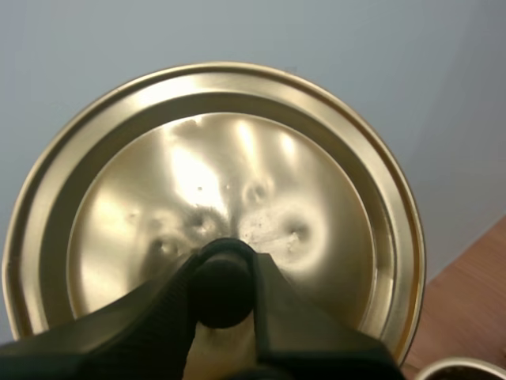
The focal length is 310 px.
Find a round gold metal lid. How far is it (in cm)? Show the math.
Position in the image: (194, 154)
Opposite edges: (20, 193), (418, 218)
Size in pixels = √((418 − 20)² + (218 − 193)²) = 399 px
Physical size ≈ 16.6 cm
Distance = focal length × physical size ÷ size in pixels = 310 × 16.6 ÷ 399 = 12.9 cm
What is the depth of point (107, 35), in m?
0.272
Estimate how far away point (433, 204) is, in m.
0.530
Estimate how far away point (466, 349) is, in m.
0.378
